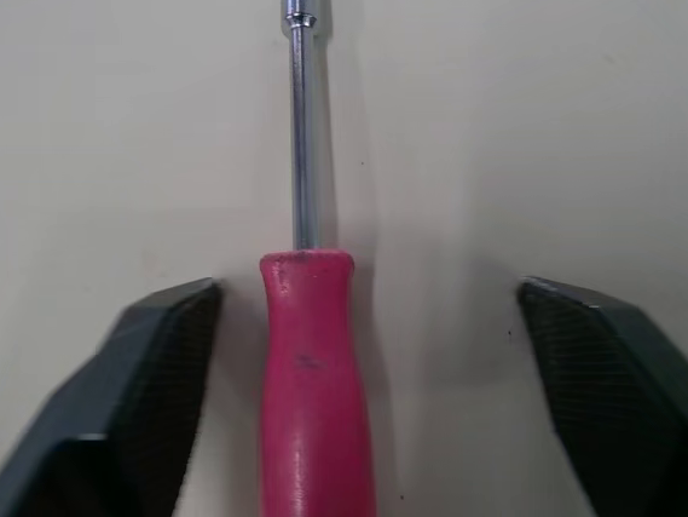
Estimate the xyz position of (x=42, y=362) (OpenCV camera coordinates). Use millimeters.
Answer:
(-62, 21, 95)

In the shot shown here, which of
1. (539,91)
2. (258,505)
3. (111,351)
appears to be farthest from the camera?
(539,91)

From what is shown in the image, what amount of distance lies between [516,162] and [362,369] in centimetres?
5.6

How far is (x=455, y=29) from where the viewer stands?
0.113 metres

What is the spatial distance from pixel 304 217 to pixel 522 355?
0.053 metres

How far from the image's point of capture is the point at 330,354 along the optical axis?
8.5 cm

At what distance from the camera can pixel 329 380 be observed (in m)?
0.083

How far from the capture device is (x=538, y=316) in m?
0.092

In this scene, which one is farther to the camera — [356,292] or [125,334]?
[356,292]

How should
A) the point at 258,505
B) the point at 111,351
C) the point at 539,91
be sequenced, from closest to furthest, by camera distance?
the point at 111,351 → the point at 258,505 → the point at 539,91

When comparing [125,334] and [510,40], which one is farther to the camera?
[510,40]

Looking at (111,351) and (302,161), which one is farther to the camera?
(302,161)

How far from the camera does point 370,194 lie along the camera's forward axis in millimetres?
103

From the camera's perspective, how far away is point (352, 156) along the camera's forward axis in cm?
10.5

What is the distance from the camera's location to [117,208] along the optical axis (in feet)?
0.335

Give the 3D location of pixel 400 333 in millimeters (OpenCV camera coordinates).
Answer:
(11, 15, 97)

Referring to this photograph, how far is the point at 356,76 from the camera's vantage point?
0.109 metres

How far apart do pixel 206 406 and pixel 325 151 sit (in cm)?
5.9

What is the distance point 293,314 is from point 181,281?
0.091 feet

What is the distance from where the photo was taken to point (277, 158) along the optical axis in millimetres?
104

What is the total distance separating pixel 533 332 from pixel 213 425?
0.065 metres

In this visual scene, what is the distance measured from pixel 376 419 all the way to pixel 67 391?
55mm

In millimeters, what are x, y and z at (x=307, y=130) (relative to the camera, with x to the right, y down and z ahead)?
(-8, -28, 105)
